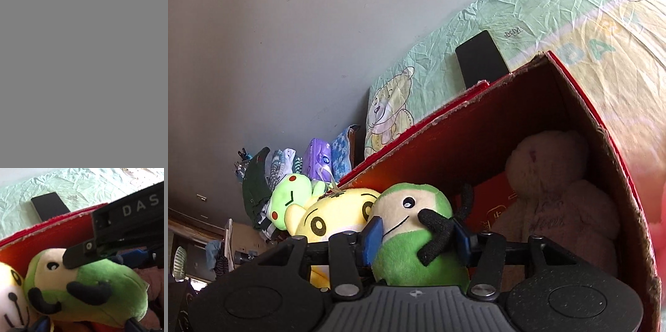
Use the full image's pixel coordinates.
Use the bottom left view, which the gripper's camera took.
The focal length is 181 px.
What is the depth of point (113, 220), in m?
0.090
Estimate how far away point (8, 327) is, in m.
0.136
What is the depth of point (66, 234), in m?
0.230
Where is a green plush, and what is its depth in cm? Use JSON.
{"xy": [107, 289], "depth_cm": 14.8}
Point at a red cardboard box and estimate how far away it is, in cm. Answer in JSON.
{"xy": [46, 231], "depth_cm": 20.9}
